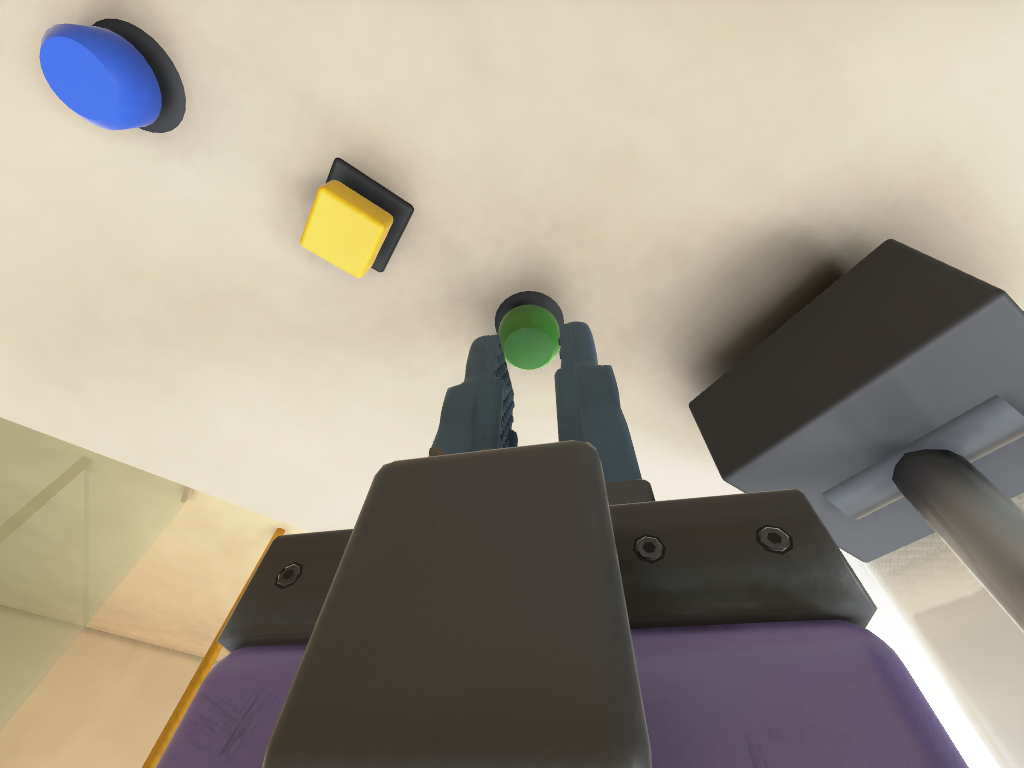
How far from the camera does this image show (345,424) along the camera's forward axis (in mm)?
231

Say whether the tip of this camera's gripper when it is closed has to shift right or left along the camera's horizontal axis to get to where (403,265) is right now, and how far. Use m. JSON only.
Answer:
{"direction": "left", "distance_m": 0.054}

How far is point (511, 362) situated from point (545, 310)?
26 millimetres

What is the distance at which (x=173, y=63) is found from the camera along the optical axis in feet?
0.45

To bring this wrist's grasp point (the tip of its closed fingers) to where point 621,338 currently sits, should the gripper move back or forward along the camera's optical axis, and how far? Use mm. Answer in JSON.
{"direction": "forward", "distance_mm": 34}

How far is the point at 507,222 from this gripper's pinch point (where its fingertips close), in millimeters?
55

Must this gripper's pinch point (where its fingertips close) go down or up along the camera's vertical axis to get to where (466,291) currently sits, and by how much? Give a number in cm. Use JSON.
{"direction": "up", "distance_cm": 3.1}

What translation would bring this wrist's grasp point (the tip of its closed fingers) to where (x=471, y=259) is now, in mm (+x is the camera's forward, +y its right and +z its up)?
(15, -25, 42)

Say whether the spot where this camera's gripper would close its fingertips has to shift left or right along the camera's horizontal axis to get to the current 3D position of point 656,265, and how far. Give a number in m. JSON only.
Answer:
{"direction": "right", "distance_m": 0.050}

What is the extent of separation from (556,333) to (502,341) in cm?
2.2

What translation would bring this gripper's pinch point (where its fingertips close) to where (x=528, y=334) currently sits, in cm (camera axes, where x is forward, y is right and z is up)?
(1.0, -0.2, 1.1)

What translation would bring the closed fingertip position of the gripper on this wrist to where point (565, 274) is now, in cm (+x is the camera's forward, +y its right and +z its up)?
(1.7, 1.4, 3.7)

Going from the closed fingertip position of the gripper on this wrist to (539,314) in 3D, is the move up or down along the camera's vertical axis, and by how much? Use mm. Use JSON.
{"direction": "up", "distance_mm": 19}

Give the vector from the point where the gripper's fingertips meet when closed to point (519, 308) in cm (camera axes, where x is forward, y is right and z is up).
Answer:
(1.6, -0.5, 2.2)

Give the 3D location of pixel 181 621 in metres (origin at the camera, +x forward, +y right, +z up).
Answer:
(2.325, -1.814, -1.304)

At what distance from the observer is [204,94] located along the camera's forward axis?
14.3 cm

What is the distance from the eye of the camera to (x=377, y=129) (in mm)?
147

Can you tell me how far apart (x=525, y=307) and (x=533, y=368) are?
0.083 feet

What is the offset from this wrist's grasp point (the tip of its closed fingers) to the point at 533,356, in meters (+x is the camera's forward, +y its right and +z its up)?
(0.016, 0.000, 0.003)

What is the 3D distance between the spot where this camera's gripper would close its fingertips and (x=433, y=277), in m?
0.06
